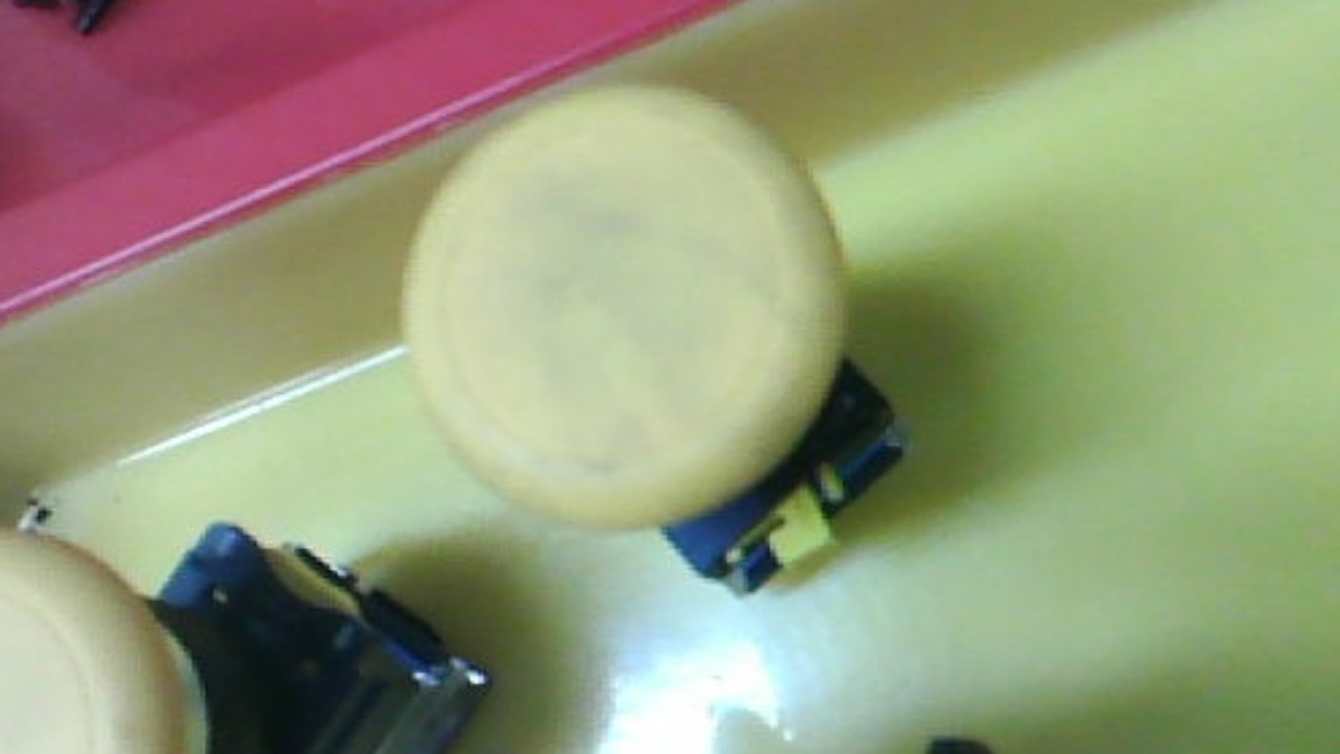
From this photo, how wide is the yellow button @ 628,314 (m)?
0.038 m.

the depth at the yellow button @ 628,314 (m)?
0.111 m.

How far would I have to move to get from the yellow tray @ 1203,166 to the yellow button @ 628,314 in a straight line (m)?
0.106 m.

